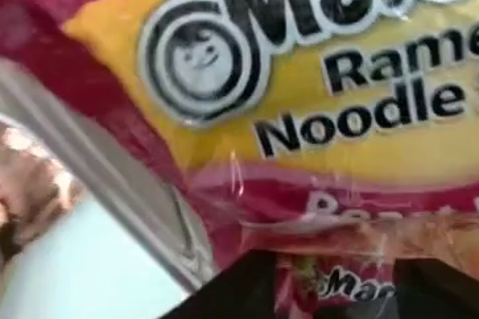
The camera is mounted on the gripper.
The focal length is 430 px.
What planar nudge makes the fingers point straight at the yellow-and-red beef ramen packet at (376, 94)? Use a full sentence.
The lateral and vertical move bringing the gripper in line with the yellow-and-red beef ramen packet at (376, 94) is 3 mm to the right and 45 mm up.
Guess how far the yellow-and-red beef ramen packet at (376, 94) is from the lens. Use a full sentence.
Seen from the camera, the yellow-and-red beef ramen packet at (376, 94) lies at a depth of 73 mm.
